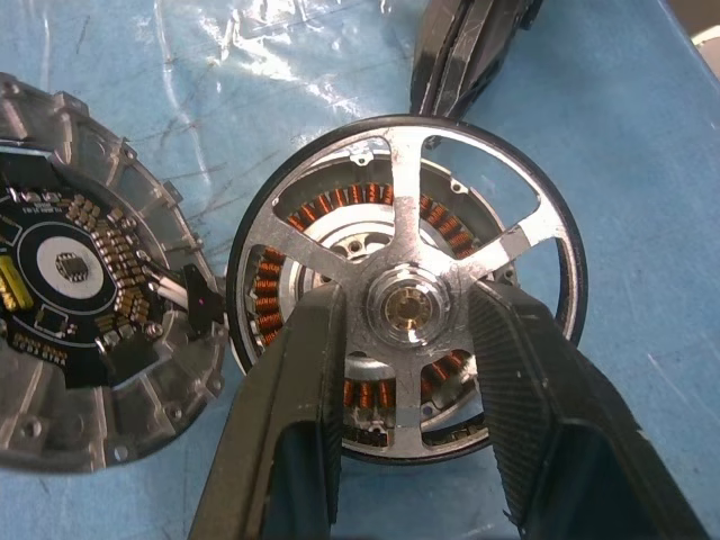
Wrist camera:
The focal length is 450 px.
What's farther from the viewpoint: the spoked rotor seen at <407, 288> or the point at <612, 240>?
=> The point at <612, 240>.
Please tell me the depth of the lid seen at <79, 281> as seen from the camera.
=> Around 10.2 centimetres.
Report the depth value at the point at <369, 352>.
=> Around 10.8 centimetres.
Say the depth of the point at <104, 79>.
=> Around 20.1 centimetres.
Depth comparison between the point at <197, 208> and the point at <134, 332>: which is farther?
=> The point at <197, 208>.
